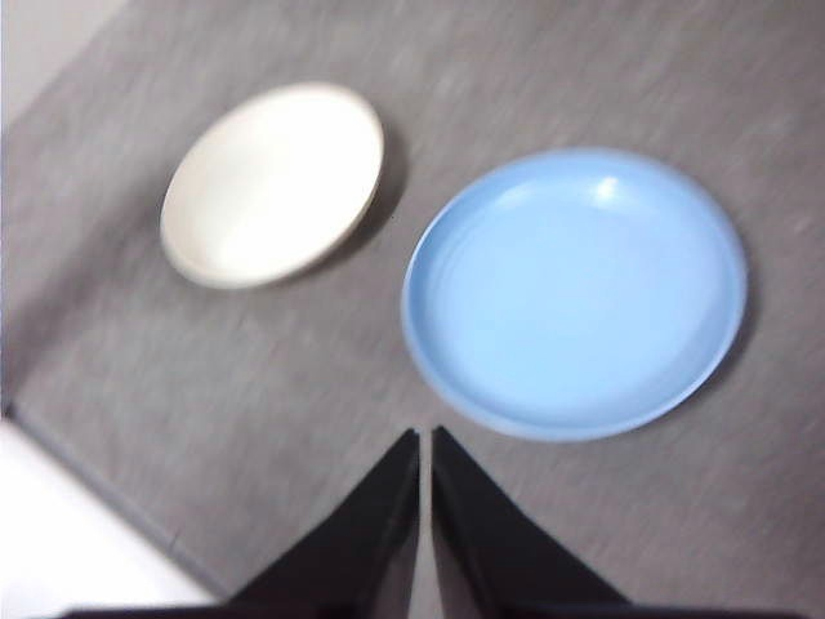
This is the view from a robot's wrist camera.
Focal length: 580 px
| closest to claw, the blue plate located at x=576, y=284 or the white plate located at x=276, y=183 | the blue plate |
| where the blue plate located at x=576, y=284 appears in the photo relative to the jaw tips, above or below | above |
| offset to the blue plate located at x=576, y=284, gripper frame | right: 3.9 inches, down: 1.9 inches, forward: 9.8 inches |
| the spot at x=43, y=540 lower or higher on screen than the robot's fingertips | lower |
